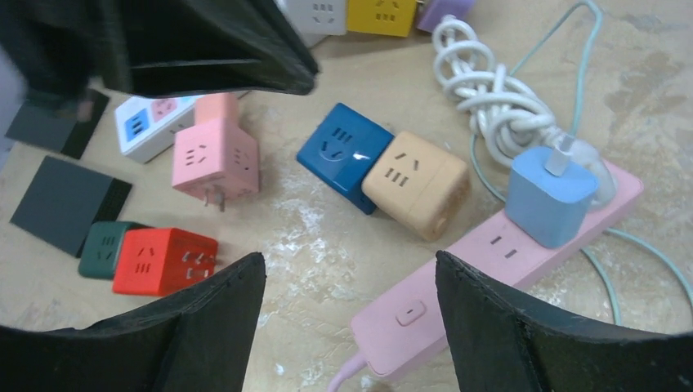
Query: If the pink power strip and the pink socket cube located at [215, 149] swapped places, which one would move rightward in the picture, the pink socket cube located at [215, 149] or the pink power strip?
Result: the pink socket cube
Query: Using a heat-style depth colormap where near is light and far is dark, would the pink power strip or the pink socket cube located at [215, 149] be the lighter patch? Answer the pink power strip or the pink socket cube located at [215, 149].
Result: the pink power strip
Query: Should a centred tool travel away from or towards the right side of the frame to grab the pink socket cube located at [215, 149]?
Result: away from
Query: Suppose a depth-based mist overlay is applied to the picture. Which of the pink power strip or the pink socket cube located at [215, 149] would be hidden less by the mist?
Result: the pink power strip
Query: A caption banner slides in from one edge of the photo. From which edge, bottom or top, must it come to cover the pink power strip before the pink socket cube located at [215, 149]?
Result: bottom
